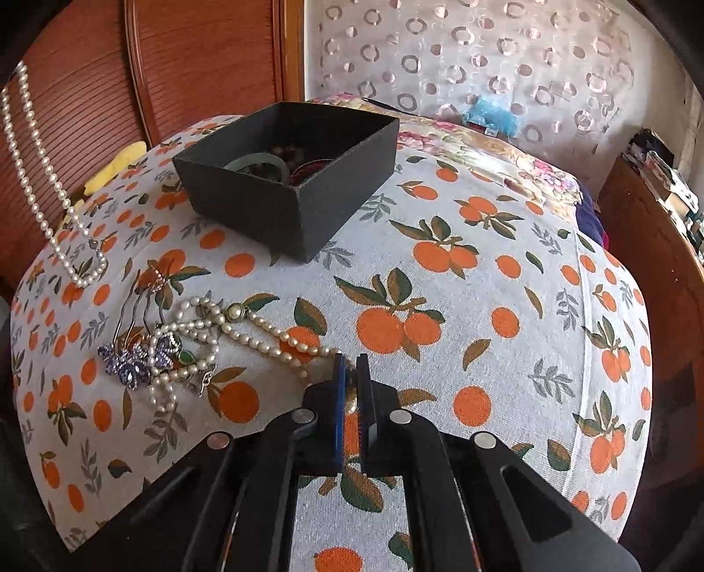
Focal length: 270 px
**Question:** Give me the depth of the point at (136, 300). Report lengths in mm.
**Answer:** approximately 148 mm

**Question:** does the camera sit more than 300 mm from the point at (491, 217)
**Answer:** no

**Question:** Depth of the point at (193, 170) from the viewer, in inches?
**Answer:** approximately 5.8 in

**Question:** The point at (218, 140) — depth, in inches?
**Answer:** approximately 7.0 in

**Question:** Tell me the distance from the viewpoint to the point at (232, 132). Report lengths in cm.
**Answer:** approximately 18.5 cm

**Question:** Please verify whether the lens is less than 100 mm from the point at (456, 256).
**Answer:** no

